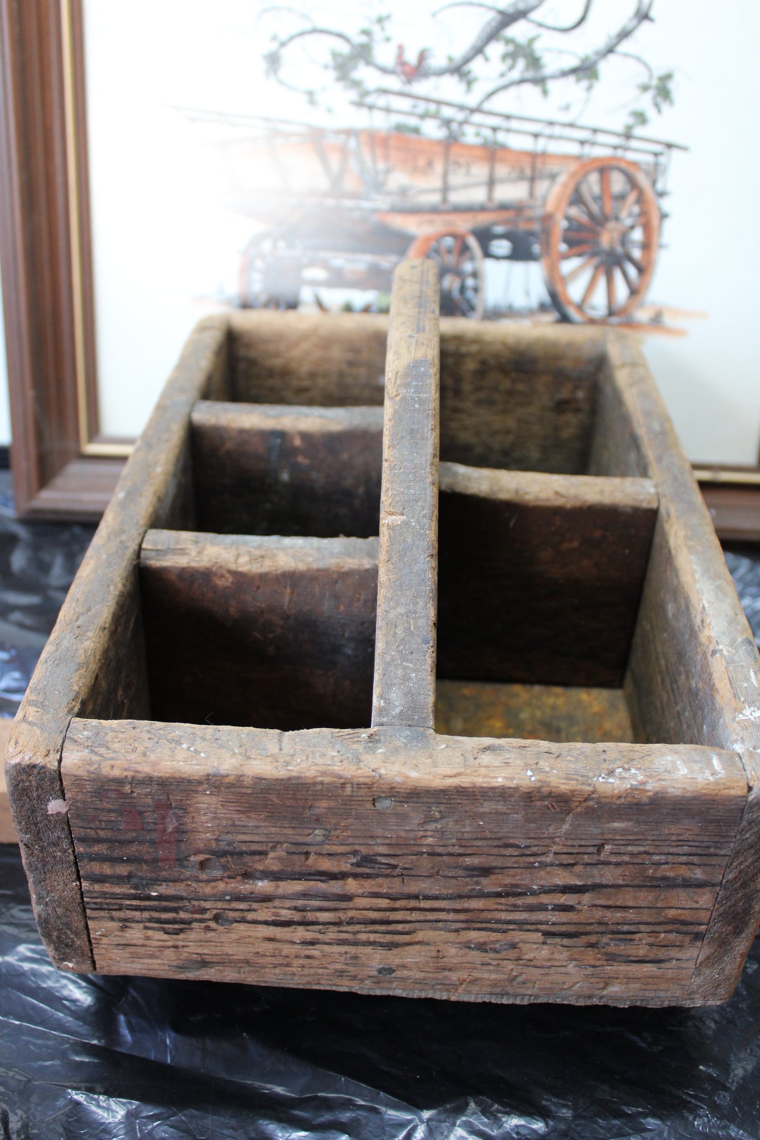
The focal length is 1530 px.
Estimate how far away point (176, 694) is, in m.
0.797
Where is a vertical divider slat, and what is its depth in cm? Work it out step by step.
Pixel: (410, 505)
Endpoints: (403, 724), (417, 259)
Apparent size = sqrt((417 - 403)^2 + (724 - 259)^2) = 465 px
Physical size ≈ 22.0 cm
Distance from the camera = focal length * physical size / apparent size = 1530 * 22.0 / 465 = 72.4 cm
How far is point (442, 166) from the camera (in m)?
0.990
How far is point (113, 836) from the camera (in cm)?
66.3
